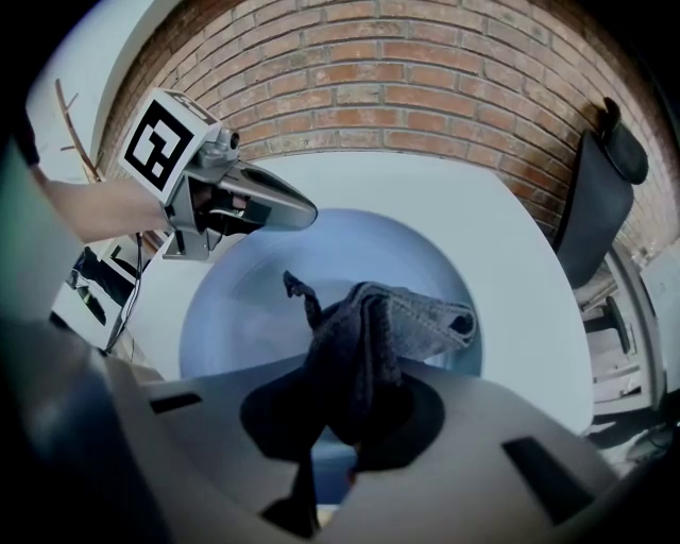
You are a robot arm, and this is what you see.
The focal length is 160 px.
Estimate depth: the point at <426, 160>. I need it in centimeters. 35.2 centimeters
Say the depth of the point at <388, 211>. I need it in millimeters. 243 millimeters
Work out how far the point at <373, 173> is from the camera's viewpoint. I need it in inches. 12.7 inches
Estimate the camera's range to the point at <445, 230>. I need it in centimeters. 21.0 centimeters
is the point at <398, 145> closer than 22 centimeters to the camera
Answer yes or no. no
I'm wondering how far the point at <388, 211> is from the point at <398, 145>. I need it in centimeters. 29.1 centimeters
